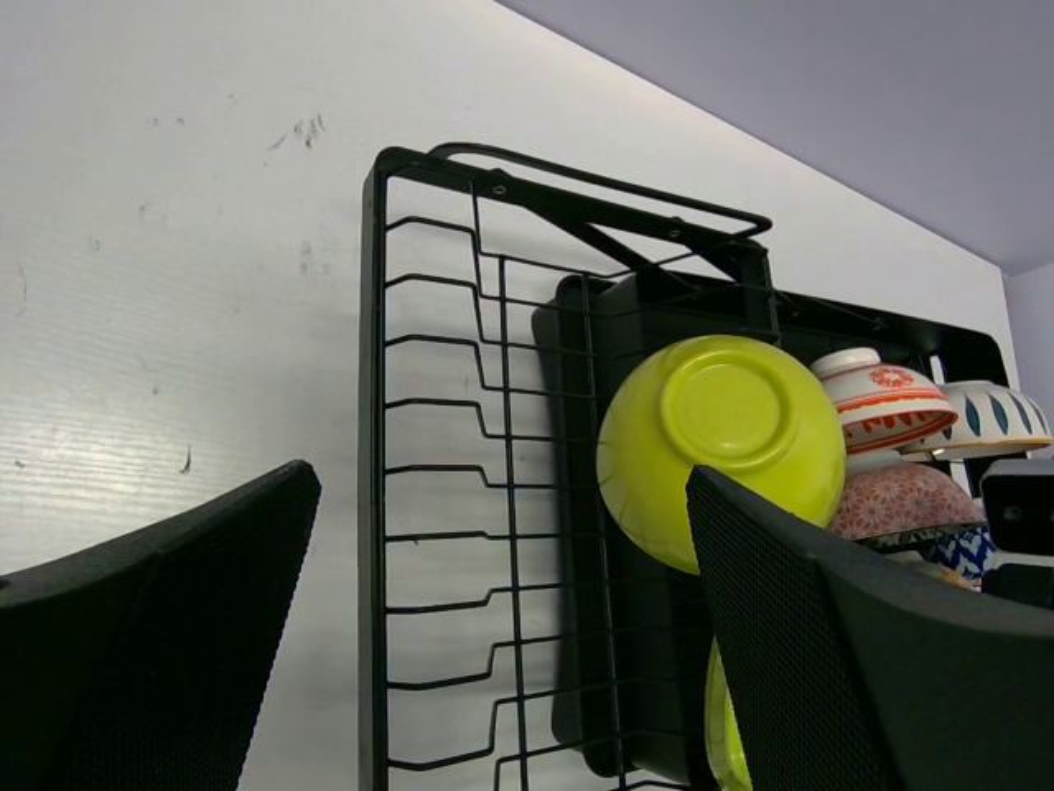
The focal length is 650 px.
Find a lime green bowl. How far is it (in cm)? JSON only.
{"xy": [727, 402], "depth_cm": 25.7}
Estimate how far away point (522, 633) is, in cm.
39.8
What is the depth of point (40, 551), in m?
0.293
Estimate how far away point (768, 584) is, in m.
0.101
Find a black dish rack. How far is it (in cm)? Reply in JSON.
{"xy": [481, 709], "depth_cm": 37.6}
